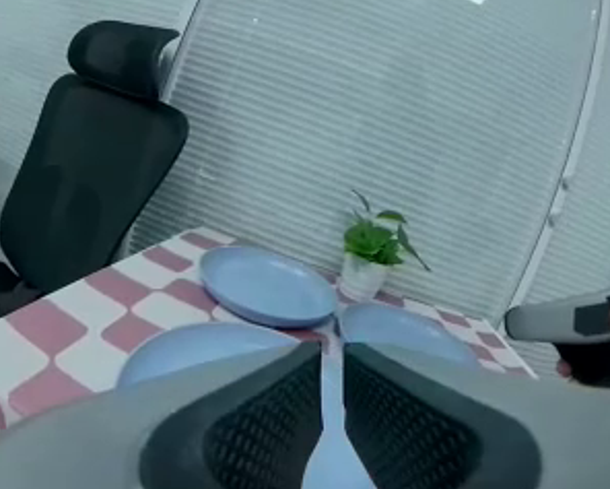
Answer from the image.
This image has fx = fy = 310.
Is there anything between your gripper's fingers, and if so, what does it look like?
Yes, a light blue utensil-like object with a narrow handle that widens toward the bottom of the view.
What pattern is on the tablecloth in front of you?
It has a pink and white checked pattern with rounded shapes.
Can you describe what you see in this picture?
My gripper is over a table with a checked cloth, light blue plates and a small potted plant, with a black office chair and closed blinds behind it.
In this picture, how far from the camera is the spot at (318, 252), in centimetres? Number only.
80.3
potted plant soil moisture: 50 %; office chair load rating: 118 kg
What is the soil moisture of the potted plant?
50 %
